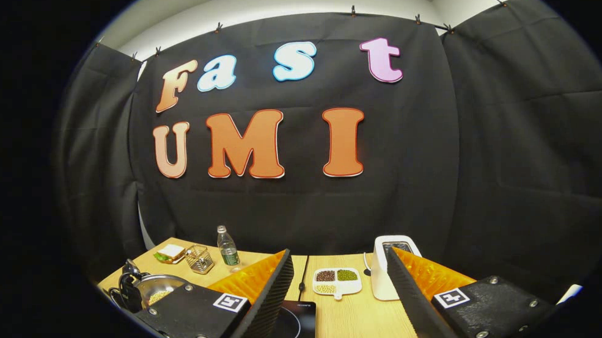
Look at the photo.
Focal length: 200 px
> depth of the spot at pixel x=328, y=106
About 69.8cm.
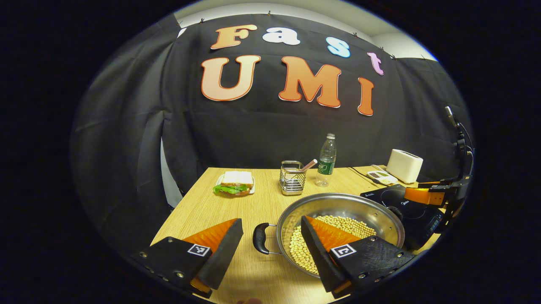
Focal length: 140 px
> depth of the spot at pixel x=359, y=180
About 54.3cm.
